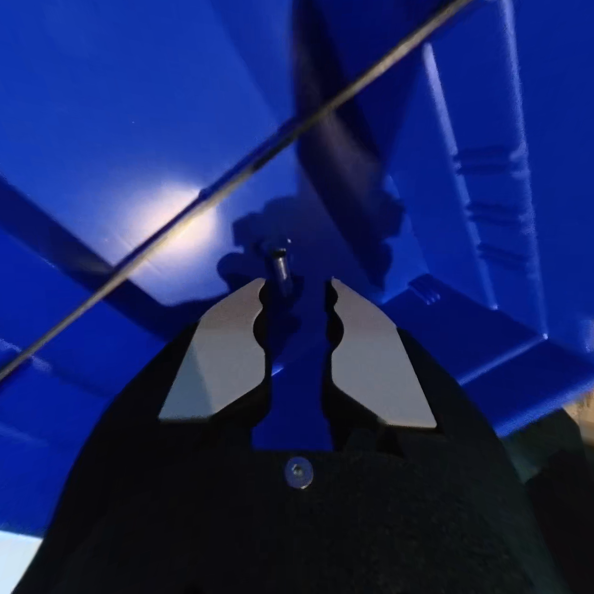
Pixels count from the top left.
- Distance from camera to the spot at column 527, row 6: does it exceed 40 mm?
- Yes
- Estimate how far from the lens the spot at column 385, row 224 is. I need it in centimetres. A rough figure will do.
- 16 cm
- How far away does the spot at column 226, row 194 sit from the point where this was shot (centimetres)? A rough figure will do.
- 14 cm
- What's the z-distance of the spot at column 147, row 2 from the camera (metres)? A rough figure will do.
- 0.10 m
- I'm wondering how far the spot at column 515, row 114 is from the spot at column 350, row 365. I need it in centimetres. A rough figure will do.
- 9 cm
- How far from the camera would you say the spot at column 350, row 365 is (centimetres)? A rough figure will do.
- 8 cm
